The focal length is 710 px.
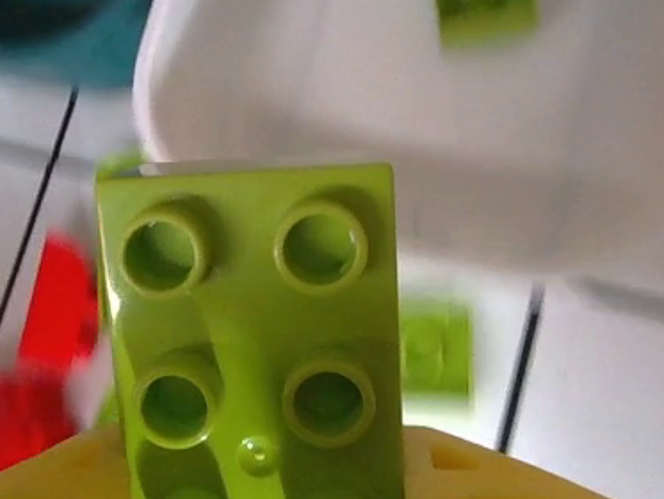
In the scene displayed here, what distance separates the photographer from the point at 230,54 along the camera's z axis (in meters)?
0.253

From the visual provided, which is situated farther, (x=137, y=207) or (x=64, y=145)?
(x=64, y=145)

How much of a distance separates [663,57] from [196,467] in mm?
227

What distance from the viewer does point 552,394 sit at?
23.2 centimetres

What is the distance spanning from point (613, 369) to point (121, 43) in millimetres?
191

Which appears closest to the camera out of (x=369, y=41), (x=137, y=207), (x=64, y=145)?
(x=137, y=207)

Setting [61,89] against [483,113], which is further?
[61,89]

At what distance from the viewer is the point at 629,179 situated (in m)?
0.234

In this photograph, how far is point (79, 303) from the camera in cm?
24.2

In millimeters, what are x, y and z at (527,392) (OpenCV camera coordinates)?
(61, 45, 234)

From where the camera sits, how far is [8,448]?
9.24 inches

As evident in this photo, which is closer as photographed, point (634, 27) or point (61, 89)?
point (634, 27)

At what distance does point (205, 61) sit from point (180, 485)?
0.200 m

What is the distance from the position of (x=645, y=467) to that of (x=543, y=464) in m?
0.028

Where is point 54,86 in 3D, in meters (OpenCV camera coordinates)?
(-0.122, -0.071, 0.294)

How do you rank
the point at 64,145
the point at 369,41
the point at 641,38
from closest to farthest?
1. the point at 641,38
2. the point at 369,41
3. the point at 64,145

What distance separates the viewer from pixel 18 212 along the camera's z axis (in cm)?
28.7

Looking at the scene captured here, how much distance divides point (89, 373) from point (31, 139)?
10.6 centimetres

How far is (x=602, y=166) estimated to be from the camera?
237 millimetres

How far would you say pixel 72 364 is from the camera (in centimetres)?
26.2

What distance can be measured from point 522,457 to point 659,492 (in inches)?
1.51

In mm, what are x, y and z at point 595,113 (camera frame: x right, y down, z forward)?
(87, -45, 241)

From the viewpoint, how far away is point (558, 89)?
24.5 cm
